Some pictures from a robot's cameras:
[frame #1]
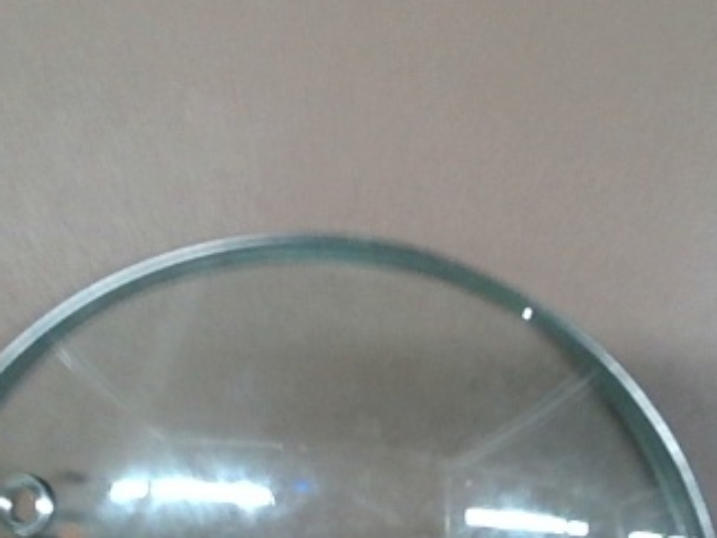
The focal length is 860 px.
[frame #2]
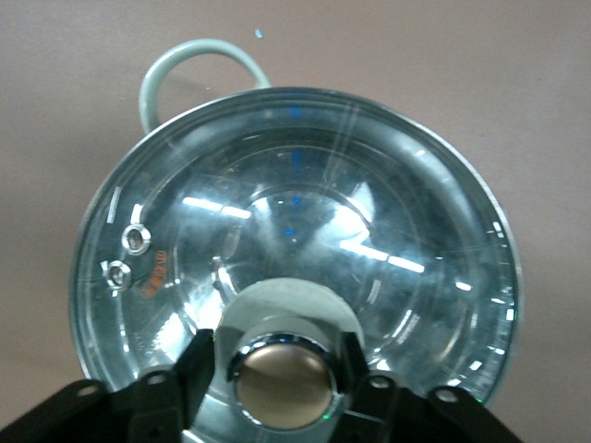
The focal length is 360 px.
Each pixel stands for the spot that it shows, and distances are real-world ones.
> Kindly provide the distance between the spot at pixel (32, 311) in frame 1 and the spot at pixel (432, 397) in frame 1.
4.6 in.
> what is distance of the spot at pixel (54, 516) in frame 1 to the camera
9.4 in.
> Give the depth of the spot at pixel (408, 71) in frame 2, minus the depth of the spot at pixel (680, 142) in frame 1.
1.5 in.
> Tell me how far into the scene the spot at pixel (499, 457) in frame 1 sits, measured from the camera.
9.6 in.
